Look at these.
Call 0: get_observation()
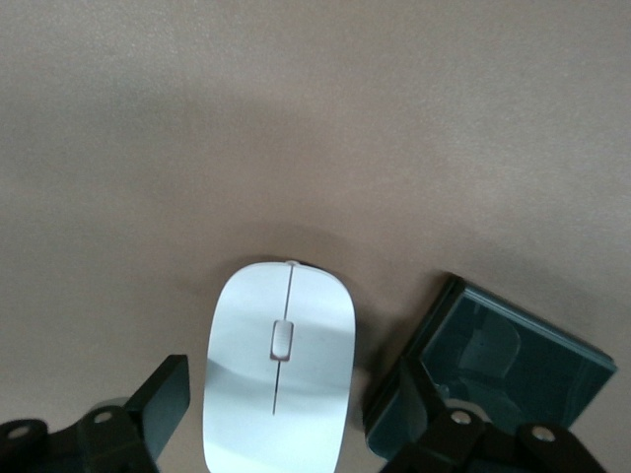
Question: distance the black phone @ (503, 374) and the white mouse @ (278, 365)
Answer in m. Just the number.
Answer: 0.09

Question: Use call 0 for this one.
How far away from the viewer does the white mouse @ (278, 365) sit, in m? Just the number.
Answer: 0.14

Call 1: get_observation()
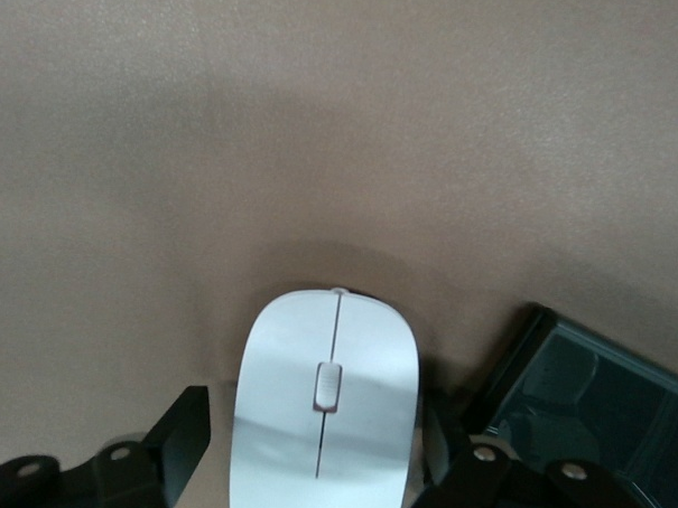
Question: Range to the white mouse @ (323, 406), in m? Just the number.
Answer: 0.13

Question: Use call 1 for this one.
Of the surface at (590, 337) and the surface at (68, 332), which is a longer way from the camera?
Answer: surface at (68, 332)

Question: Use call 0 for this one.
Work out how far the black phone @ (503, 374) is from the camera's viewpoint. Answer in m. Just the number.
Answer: 0.15

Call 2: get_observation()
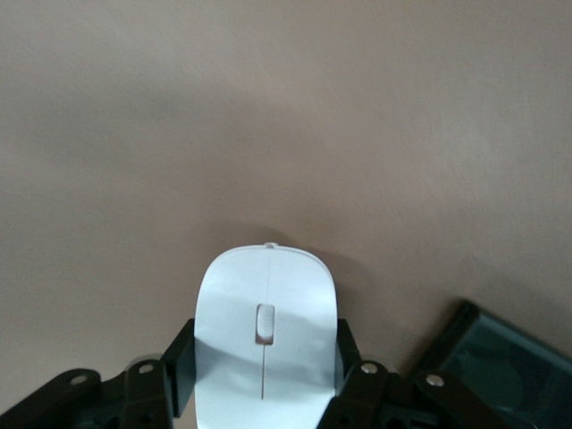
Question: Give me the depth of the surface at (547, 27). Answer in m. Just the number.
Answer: 0.14

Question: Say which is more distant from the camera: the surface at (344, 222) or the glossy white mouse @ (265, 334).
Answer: surface at (344, 222)

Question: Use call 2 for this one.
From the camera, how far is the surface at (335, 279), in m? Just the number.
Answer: 0.17

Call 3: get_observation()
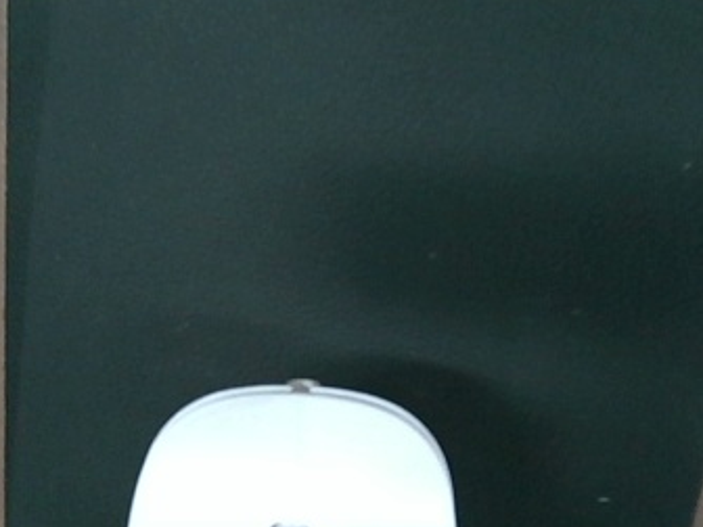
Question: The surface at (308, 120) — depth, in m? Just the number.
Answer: 0.17

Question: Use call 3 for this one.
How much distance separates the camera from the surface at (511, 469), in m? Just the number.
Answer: 0.18

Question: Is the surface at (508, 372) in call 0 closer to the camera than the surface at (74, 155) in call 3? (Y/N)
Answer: Y

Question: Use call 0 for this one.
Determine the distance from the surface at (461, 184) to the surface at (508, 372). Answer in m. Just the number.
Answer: 0.08

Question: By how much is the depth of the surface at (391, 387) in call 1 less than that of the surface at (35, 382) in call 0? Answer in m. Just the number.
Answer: 0.05

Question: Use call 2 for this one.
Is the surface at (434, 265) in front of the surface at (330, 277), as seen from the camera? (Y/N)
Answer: N

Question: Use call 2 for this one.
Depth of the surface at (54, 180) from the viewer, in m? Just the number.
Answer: 0.17

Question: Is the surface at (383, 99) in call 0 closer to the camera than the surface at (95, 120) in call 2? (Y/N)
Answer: Y

